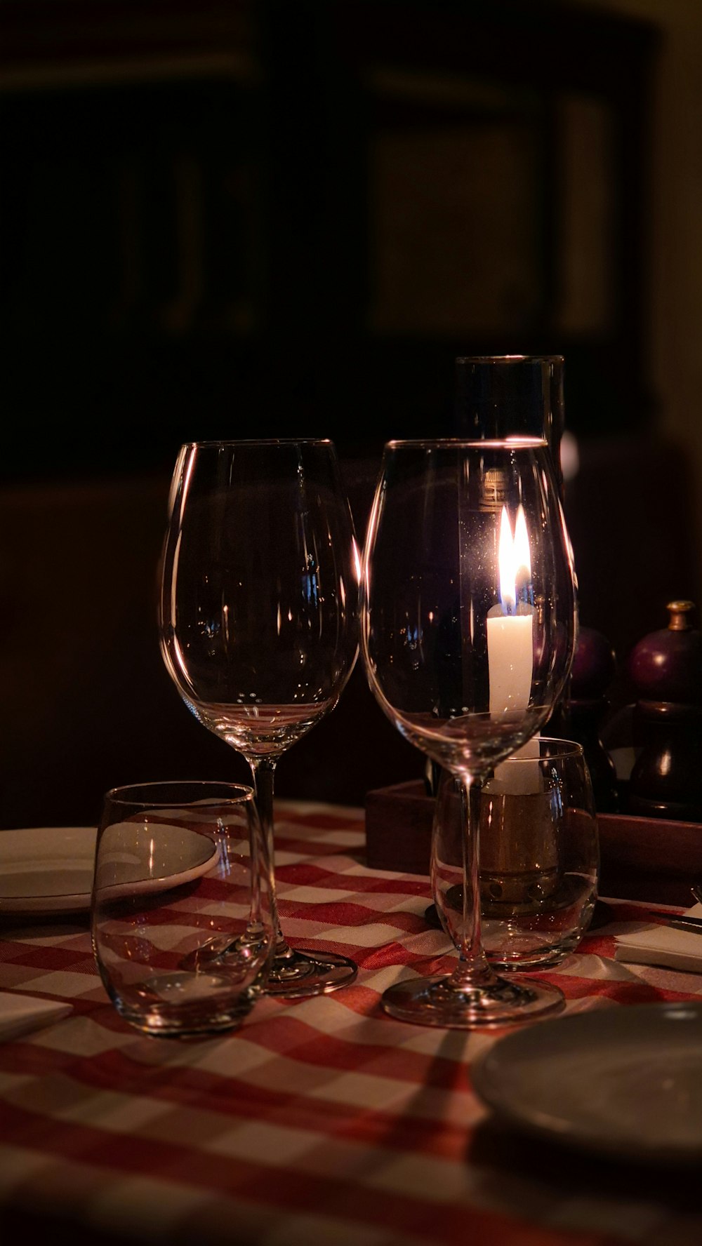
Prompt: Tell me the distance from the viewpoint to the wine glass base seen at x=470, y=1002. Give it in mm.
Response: 945 mm

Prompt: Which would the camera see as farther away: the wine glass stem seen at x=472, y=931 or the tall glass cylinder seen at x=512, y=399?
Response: the tall glass cylinder

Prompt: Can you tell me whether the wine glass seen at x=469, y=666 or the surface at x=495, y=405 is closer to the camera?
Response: the wine glass seen at x=469, y=666

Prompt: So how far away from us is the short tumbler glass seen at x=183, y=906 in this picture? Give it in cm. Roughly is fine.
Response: 90 cm

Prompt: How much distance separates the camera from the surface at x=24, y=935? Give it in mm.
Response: 1076 mm

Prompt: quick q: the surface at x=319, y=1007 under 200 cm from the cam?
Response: yes

